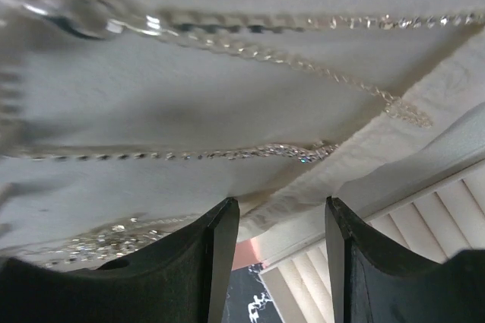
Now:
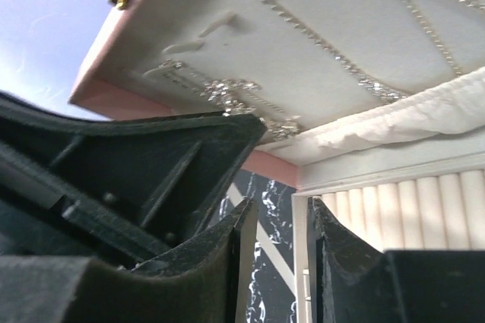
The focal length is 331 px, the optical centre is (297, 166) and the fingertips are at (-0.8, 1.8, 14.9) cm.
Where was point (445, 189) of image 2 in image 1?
[425, 212]
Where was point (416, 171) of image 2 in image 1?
[383, 204]
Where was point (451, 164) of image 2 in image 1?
[422, 184]
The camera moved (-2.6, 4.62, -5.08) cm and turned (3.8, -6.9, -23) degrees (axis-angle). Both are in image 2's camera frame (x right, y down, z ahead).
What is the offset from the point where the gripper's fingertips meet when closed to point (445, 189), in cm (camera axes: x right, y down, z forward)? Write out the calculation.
In image 1: (425, 212)
Lens distortion: small
With the camera's turn undone = (425, 212) rotated by (-3.8, 6.9, 23) degrees = (439, 295)
Shift in y = 295 - 189 = 106 px
Pixels from centre = 295 - 166 = 129 px
Depth = (focal length × move down - pixels from centre × move ahead) / shift = (331 × 4.62 - 129 × (-5.08)) / 106 = (1529.22 - (-655.32)) / 106 = 2184.54 / 106 = 20.6 cm
Right of the camera = (x - centre x) × depth / focal length = (445 - 297) × 20.6 / 331 = 9.2 cm
Down from the camera = (y - centre y) × depth / focal length = (189 - 166) × 20.6 / 331 = 1.4 cm
From the fingertips = (right, down, depth) - fingertips = (9.2, 1.4, 20.6) - (-0.8, 1.8, 14.9) = (10.0, -0.4, 5.7) cm
Is that point where the fingertips would close? no
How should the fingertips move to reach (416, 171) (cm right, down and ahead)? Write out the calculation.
In image 1: (383, 204)
Lens distortion: small
With the camera's turn undone = (383, 204) rotated by (-3.8, 6.9, 23) degrees = (400, 268)
Shift in y = 268 - 171 = 97 px
Pixels from centre = 268 - 166 = 102 px
Depth = (focal length × move down - pixels from centre × move ahead) / shift = (331 × 4.62 - 102 × (-5.08)) / 97 = (1529.22 - (-518.16)) / 97 = 2047.38 / 97 = 21.1 cm
Right of the camera = (x - centre x) × depth / focal length = (416 - 297) × 21.1 / 331 = 7.6 cm
Down from the camera = (y - centre y) × depth / focal length = (171 - 166) × 21.1 / 331 = 0.3 cm
From the fingertips = (right, down, depth) - fingertips = (7.6, 0.3, 21.1) - (-0.8, 1.8, 14.9) = (8.4, -1.5, 6.2) cm
Is that point where the fingertips would close? no
